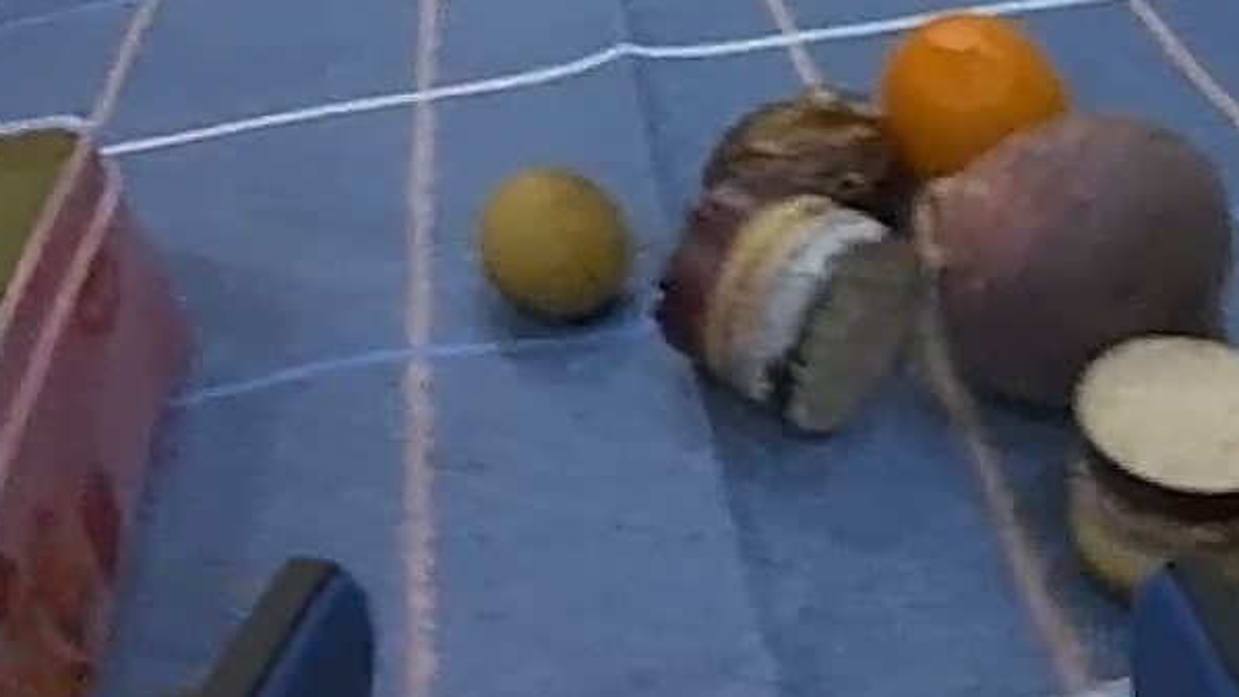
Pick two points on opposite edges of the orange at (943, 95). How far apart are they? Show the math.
Physical size: about 3.3 cm
Edge pixels: (886, 127), (1034, 45)
Apparent size = sqrt((1034 - 886)^2 + (127 - 45)^2) = 169 px
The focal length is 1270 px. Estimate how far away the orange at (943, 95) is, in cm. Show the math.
Depth = focal length * physical size / apparent size = 1270 * 3.3 / 169 = 24.8 cm
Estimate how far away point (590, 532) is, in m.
0.188
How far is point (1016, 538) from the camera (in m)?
0.183
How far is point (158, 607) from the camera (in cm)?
17.9
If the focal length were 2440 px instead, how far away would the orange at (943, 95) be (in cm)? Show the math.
Depth = focal length * physical size / apparent size = 2440 * 3.3 / 169 = 47.6 cm
